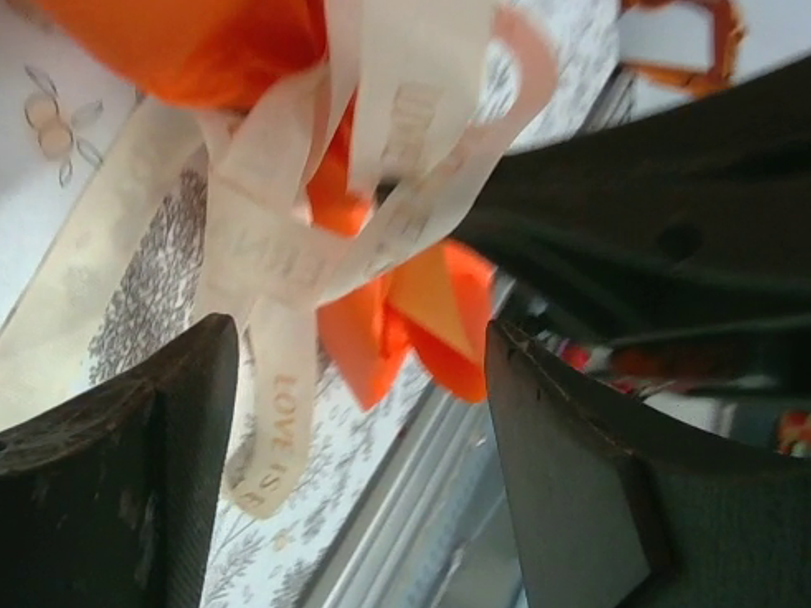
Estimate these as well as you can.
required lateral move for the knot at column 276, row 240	left
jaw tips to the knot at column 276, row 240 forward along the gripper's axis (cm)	3.6
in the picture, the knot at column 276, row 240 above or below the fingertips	above
